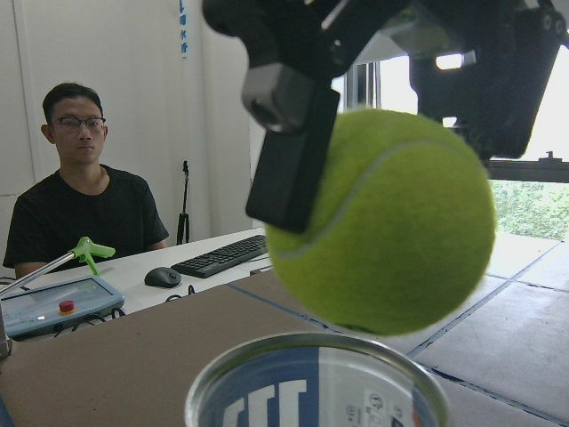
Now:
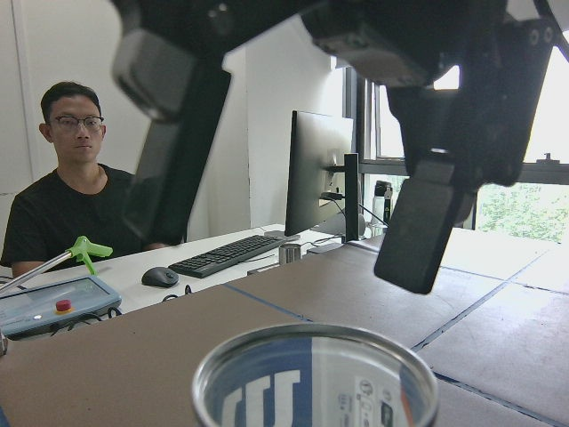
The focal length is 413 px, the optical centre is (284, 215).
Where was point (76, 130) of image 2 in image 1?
[78, 131]
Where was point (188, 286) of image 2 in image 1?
[191, 287]
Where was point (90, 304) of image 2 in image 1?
[93, 305]
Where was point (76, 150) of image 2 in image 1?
[78, 151]
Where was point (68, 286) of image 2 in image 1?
[70, 286]
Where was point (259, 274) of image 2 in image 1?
[261, 274]
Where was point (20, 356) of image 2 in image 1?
[24, 357]
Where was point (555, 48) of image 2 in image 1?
[563, 46]
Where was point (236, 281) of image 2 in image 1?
[239, 281]
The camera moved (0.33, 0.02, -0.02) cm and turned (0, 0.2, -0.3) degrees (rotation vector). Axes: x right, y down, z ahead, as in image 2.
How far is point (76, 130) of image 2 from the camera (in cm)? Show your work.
Match in image 1: (78, 131)
Lens distortion: small
Without the rotation = (78, 131) rotated by (0, -0.2, 0.3) degrees = (77, 130)
Disparity in x = 77 - 76 = 1 px, too small to triangulate
Depth by eye: about 130.2 cm
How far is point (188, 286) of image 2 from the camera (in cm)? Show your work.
Match in image 1: (191, 287)
Lens distortion: small
Without the rotation = (191, 287) rotated by (0, -0.2, 0.3) degrees = (189, 287)
Disparity in x = 189 - 188 = 1 px, too small to triangulate
Depth by eye: about 85.3 cm
